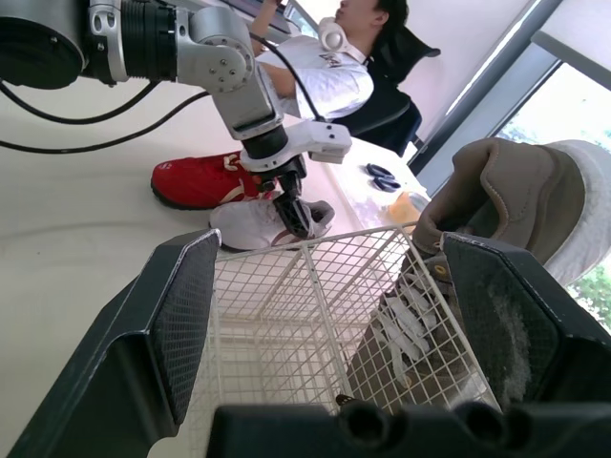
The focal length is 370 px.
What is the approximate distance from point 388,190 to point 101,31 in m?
0.589

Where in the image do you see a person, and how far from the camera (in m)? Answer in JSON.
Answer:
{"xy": [319, 72], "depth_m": 0.960}

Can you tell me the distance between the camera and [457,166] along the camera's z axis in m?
0.256

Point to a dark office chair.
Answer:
(390, 101)

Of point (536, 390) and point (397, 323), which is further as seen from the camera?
point (397, 323)

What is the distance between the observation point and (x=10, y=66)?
0.248 metres

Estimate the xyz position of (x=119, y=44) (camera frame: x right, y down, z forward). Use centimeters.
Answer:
(-13.7, -13.6, 26.8)

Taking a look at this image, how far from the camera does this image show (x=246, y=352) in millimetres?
351

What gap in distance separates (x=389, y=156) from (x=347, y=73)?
0.256 metres

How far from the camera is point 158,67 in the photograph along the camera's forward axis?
0.941 feet

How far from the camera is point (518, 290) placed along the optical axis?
0.069m

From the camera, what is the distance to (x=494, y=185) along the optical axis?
9.20 inches

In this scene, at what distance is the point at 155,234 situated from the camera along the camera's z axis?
402 millimetres

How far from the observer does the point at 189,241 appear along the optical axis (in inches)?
3.22

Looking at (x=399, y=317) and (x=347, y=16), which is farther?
(x=347, y=16)

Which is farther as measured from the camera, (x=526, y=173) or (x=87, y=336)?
(x=526, y=173)

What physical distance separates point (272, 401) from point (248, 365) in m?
0.038

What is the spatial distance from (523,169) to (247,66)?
0.225 m

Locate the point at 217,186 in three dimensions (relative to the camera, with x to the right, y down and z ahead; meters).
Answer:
(-0.106, -0.052, 0.440)
